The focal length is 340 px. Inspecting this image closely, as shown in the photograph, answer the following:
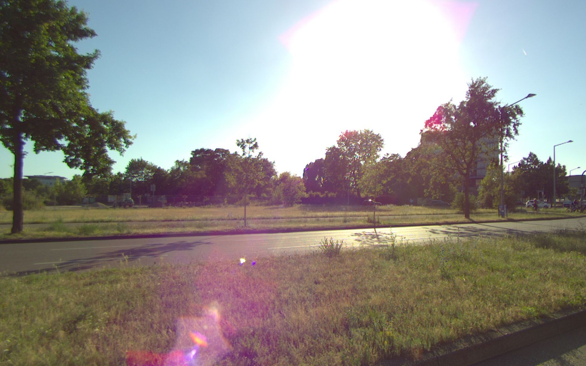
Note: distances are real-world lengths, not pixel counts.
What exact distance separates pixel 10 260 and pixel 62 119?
304 inches

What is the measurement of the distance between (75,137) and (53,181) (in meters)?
74.0

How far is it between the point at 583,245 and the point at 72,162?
18.8m

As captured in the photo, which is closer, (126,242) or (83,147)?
(126,242)

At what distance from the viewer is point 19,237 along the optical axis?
1259 centimetres

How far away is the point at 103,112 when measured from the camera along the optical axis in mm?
16551

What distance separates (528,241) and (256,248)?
24.7ft

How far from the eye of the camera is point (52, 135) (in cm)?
1335

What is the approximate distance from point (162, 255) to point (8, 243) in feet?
24.3

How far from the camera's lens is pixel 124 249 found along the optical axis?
10.4m

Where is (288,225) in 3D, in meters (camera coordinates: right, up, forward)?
(-0.25, -2.24, 18.47)

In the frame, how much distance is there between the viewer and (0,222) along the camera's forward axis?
723 inches

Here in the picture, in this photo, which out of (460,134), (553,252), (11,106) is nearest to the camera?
(553,252)

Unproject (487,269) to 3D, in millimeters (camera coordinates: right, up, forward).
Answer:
(3375, -1441, 5857)

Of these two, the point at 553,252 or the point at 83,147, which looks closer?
the point at 553,252

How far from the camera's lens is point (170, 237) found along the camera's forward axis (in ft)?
46.8

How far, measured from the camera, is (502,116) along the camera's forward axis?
83.6 ft

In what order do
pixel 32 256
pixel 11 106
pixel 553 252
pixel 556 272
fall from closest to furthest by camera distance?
pixel 556 272, pixel 553 252, pixel 32 256, pixel 11 106

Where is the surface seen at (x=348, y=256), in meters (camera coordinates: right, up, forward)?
(1.09, -1.40, 6.59)

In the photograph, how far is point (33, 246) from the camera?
11.5 m

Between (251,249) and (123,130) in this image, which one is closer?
(251,249)

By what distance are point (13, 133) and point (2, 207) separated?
31613mm

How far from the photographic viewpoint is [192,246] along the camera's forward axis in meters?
11.2
